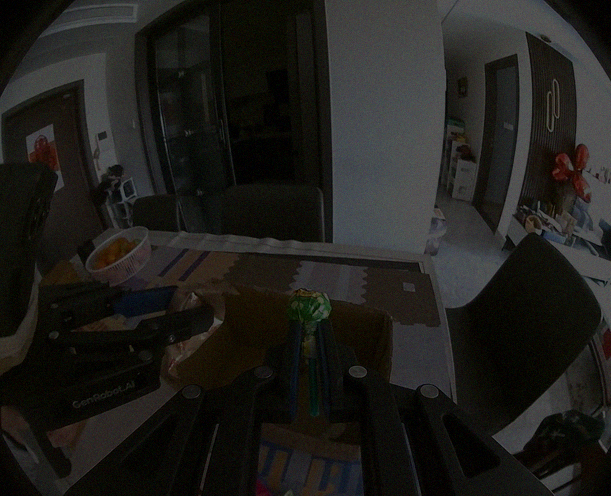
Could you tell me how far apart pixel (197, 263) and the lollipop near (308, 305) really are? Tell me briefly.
The segment joining pixel (197, 263) and the lollipop near (308, 305) has a length of 22.0 in.

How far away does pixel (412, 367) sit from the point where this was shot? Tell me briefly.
Pixel (412, 367) sits 12.8 in from the camera.

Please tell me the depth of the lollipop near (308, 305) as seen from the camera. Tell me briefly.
The distance from the camera to the lollipop near (308, 305) is 4.7 in.

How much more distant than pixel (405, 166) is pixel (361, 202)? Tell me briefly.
The depth of pixel (361, 202) exceeds that of pixel (405, 166) by 7.3 in.

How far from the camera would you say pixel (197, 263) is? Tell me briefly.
Pixel (197, 263) has a depth from the camera of 23.2 in.

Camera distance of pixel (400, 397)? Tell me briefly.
Looking through the camera, pixel (400, 397) is about 2.5 in away.

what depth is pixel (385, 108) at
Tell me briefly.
The estimated depth of pixel (385, 108) from the camera is 37.4 in.

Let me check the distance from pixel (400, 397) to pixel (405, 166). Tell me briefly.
Straight-line distance, pixel (400, 397) to pixel (405, 166): 50.3 in.

